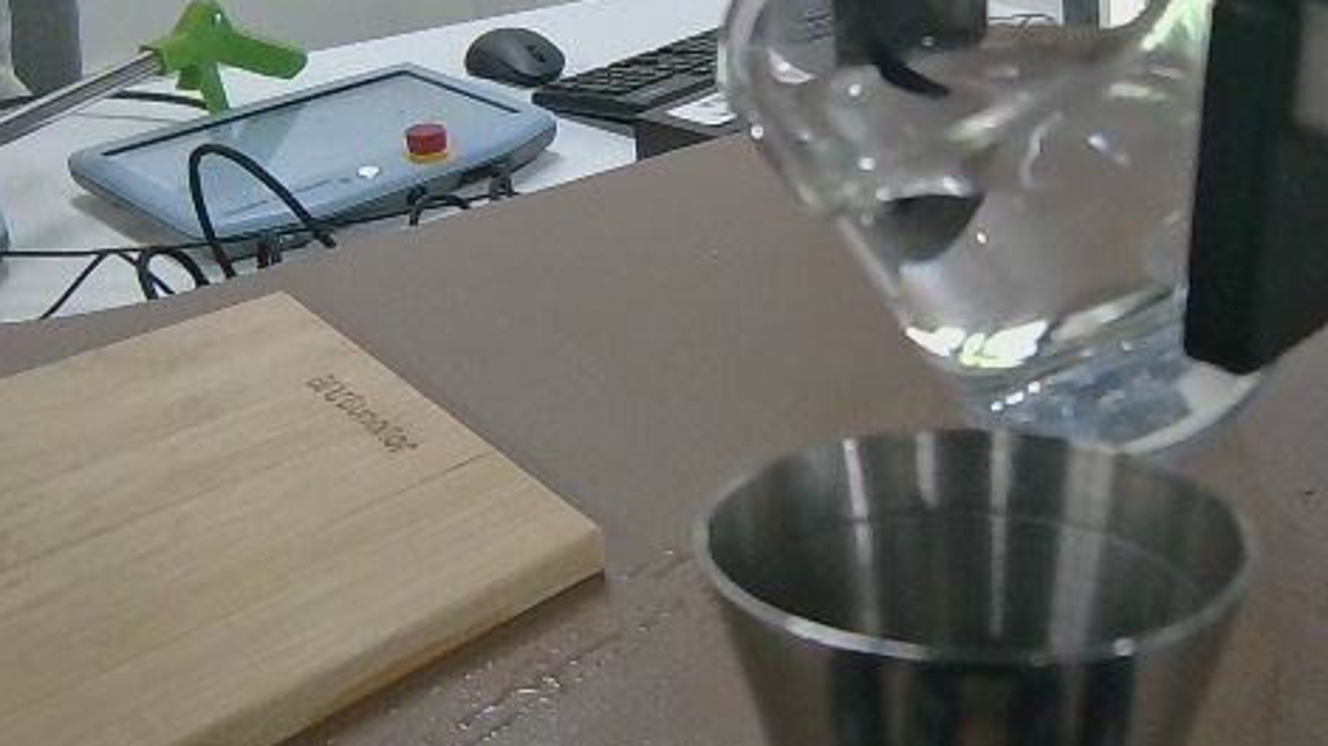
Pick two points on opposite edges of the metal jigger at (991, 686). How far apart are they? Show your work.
True size ≈ 3.6 cm
Opposite edges: (753, 686), (1205, 686)
Apparent size = 1205 − 753 = 452 px
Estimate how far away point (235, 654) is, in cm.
37.1
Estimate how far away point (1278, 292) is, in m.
0.129
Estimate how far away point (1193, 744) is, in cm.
36.8
